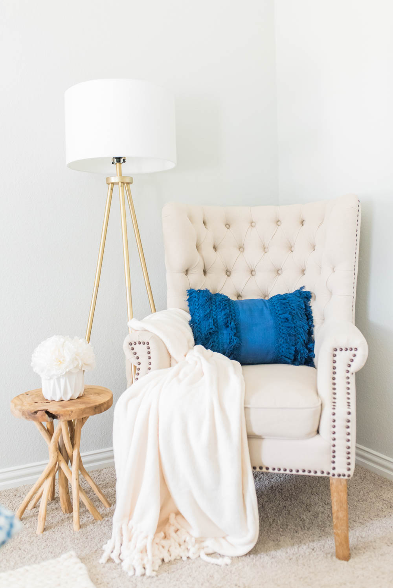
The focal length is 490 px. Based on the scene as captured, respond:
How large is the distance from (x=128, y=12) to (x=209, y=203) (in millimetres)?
928

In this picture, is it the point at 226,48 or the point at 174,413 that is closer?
the point at 174,413

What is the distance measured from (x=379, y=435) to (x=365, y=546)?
65 cm

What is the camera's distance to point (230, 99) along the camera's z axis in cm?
250

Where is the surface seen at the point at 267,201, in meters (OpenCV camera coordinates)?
(0.38, -0.49, 2.65)

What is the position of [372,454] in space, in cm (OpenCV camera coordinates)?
(75, 69, 211)

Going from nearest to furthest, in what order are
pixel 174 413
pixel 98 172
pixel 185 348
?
pixel 174 413, pixel 185 348, pixel 98 172

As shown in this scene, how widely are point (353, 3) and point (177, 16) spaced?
798 mm

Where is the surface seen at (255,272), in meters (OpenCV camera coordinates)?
(0.26, -0.10, 2.21)

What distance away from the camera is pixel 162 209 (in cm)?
218

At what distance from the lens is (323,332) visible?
1735mm

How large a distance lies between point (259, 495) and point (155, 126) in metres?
1.45

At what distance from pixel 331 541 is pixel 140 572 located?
604mm

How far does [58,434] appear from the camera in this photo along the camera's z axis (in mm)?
1694

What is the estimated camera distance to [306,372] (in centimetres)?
173

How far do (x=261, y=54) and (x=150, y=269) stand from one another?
127cm

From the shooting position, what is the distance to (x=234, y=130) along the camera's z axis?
252cm

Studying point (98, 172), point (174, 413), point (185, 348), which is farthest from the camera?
point (98, 172)

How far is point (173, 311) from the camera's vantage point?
1948 millimetres

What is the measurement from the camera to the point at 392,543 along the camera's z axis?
153 cm

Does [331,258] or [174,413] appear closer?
[174,413]

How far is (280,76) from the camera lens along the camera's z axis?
258 centimetres
